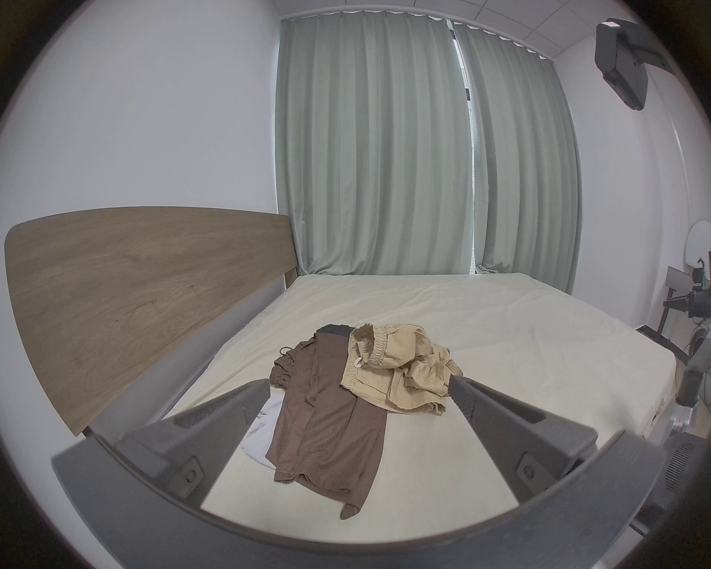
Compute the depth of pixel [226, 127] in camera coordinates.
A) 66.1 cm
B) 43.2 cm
A
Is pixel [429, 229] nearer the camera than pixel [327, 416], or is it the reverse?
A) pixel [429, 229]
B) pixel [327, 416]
B
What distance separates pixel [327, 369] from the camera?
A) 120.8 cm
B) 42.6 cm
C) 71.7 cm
B
